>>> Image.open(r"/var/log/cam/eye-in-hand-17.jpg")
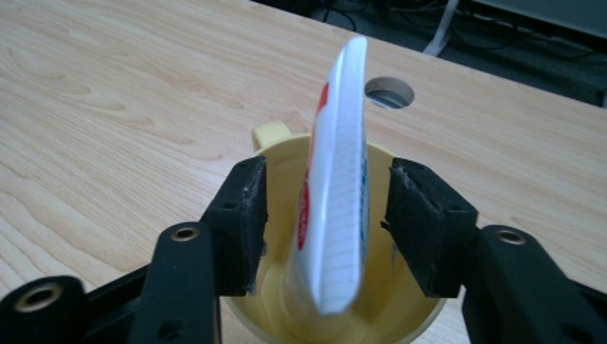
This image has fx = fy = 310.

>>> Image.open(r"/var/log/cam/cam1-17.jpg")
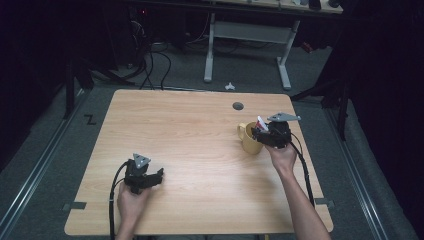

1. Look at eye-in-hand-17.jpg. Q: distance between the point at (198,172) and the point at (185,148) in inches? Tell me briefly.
Just about 1.2 in.
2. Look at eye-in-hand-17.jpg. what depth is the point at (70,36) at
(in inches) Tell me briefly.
It's about 14.3 in away.
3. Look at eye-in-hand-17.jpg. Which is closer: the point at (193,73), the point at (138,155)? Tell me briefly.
It looks like the point at (138,155) is nearer.
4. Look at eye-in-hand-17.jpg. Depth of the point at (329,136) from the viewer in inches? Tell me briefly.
About 2.4 in from the camera.
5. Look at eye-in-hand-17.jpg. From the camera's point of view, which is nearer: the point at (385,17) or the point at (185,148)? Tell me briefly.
The point at (185,148), it seems.
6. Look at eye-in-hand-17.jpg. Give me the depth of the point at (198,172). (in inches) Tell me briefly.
Depth: 9.7 in.
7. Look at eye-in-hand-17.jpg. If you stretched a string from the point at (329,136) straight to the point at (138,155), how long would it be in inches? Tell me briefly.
Estimated: 9.5 in.
